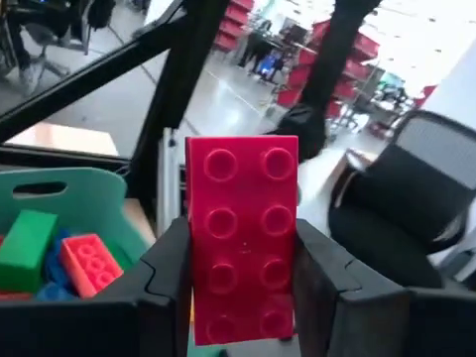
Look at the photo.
Hit the green brick near (19, 257) sideways toward the farthest side edge of the frame. Which way is that, left or right?
Answer:
right
Suppose the long red block near (241, 169) and the green brick near (19, 257) trade spots. Would the long red block near (241, 169) then be the one farther right in the image?
Answer:
no
